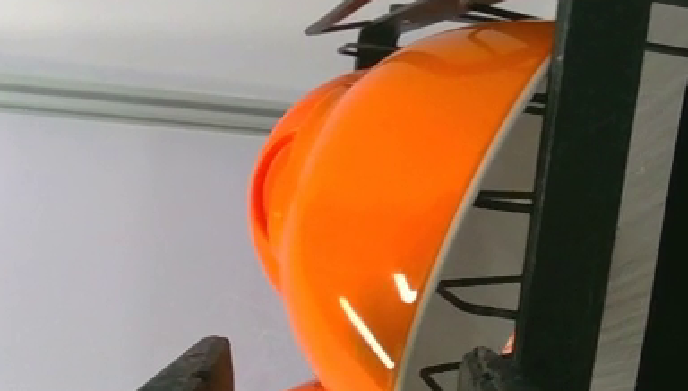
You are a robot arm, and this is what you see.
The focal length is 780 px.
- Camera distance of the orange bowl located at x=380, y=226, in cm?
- 16.1 cm
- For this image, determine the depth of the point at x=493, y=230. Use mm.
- 162 mm
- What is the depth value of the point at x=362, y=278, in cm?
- 16.3 cm
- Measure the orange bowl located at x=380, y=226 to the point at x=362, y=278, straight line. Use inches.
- 0.5 in
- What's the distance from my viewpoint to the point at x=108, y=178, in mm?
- 813 mm
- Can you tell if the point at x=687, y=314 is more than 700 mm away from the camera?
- Nope
